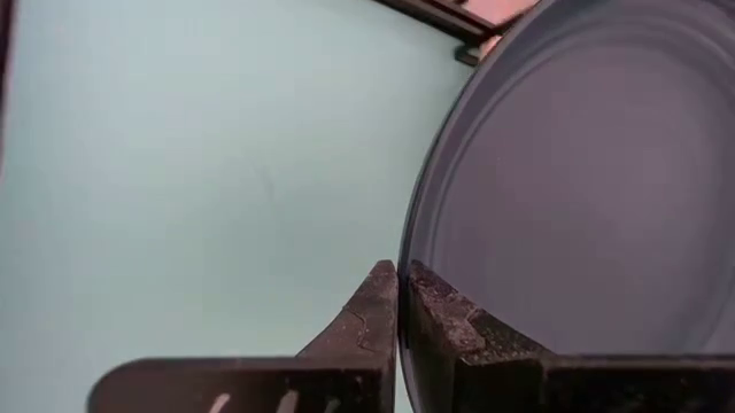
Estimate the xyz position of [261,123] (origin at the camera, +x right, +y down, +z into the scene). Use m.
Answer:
(-0.073, -0.058, 0.249)

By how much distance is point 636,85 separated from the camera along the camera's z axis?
0.135 meters

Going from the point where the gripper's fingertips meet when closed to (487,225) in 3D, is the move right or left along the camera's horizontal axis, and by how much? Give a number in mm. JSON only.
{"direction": "right", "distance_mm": 30}

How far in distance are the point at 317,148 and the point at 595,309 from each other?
0.196 metres

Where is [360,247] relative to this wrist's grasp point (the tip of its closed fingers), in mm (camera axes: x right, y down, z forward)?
(-18, 10, 182)

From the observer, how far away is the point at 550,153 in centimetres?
13.2

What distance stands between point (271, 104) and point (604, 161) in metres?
0.200

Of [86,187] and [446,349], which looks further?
[86,187]

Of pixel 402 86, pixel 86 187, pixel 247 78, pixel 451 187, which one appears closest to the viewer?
pixel 451 187

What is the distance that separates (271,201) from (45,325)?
0.138 metres

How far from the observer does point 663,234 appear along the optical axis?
5.93 inches

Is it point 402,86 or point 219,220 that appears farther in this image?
point 402,86

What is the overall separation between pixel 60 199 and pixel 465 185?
0.210 metres

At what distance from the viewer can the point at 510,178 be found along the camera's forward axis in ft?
0.424

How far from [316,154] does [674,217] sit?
20.7 centimetres

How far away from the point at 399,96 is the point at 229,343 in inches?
8.81

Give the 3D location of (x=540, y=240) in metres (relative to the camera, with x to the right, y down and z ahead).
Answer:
(0.062, 0.011, 0.136)

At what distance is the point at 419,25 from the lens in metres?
0.316

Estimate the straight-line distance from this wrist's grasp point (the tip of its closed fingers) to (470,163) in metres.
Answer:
0.043

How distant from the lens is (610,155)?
0.138 meters

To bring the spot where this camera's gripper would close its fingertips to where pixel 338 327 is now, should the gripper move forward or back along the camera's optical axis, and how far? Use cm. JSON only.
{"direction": "back", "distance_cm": 4.6}

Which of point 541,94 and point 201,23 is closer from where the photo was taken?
point 541,94

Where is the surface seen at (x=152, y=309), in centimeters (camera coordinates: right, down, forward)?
(-13.0, 5.9, 22.0)

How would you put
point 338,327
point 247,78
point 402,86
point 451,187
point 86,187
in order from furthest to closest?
point 402,86
point 247,78
point 86,187
point 451,187
point 338,327

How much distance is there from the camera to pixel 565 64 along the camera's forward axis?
4.98 inches

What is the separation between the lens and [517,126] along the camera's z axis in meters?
0.126

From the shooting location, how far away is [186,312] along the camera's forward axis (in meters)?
0.230
